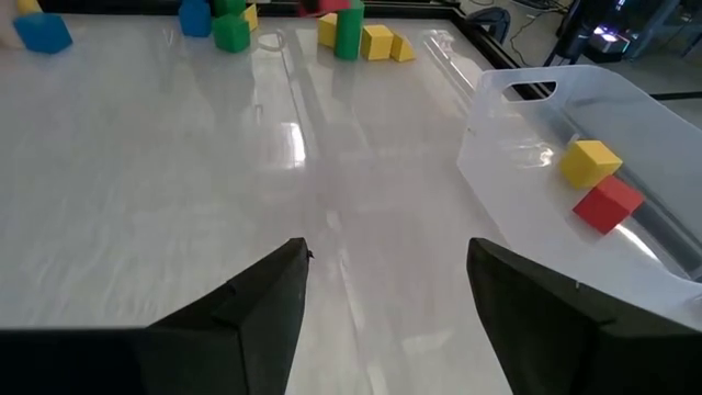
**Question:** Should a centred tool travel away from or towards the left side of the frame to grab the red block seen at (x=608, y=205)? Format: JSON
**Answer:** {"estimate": "away from"}

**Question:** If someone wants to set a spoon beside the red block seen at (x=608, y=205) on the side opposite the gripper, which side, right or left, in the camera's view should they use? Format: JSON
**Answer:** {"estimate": "right"}

